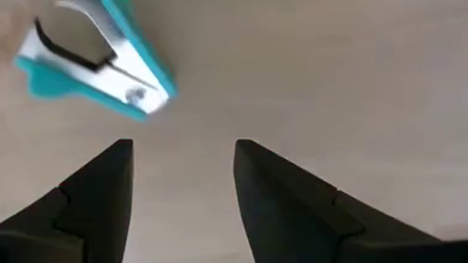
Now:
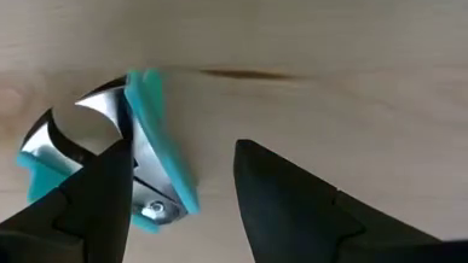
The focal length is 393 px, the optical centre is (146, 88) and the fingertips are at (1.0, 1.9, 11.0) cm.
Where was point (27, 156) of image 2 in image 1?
[23, 59]
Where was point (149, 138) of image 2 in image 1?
[124, 32]
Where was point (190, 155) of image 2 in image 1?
[162, 43]
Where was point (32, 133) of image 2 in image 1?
[23, 40]
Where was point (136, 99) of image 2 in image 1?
out of view
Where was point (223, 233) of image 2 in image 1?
[204, 113]
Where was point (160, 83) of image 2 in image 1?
out of view
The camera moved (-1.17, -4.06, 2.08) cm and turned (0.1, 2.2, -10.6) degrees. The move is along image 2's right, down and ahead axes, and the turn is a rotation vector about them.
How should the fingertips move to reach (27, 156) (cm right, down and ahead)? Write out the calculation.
Same point in image 1: (23, 59)
Lens distortion: small
With the camera's turn undone = (23, 59) rotated by (-0.1, -2.2, 10.6) degrees = (14, 36)
Parallax in y = 36 − 156 = -120 px
Pixels from centre = 36 − 88 = -52 px
Depth = (focal length × move down − pixels from centre × move ahead) ÷ parallax = (393 × (-4.06) − (-52) × 2.08) ÷ (-120) = (-1595.58 − (-108.16)) ÷ (-120) = -1487.42 ÷ (-120) = 12.4 cm
Right of the camera = (x − centre x) × depth ÷ focal length = (27 − 146) × 12.4 ÷ 393 = -3.8 cm
Down from the camera = (y − centre y) × depth ÷ focal length = (156 − 88) × 12.4 ÷ 393 = 2.1 cm
From the fingertips = (right, down, depth) − fingertips = (-3.8, 2.1, 12.4) − (1.0, 1.9, 11.0) = (-4.8, 0.2, 1.4) cm
Between the fingers? maybe
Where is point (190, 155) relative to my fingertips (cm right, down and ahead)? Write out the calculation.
Same point in image 1: (162, 43)
Lens distortion: small
With the camera's turn undone = (162, 43) rotated by (-0.1, -2.2, 10.6) degrees = (155, 46)
Parallax in y = 46 − 155 = -109 px
Pixels from centre = 46 − 88 = -42 px
Depth = (focal length × move down − pixels from centre × move ahead) ÷ parallax = (393 × (-4.06) − (-42) × 2.08) ÷ (-109) = (-1595.58 − (-87.36)) ÷ (-109) = -1508.22 ÷ (-109) = 13.8 cm
Right of the camera = (x − centre x) × depth ÷ focal length = (190 − 146) × 13.8 ÷ 393 = 1.5 cm
Down from the camera = (y − centre y) × depth ÷ focal length = (155 − 88) × 13.8 ÷ 393 = 2.4 cm
From the fingertips = (right, down, depth) − fingertips = (1.5, 2.4, 13.8) − (1.0, 1.9, 11.0) = (0.5, 0.5, 2.8) cm
Between the fingers? no
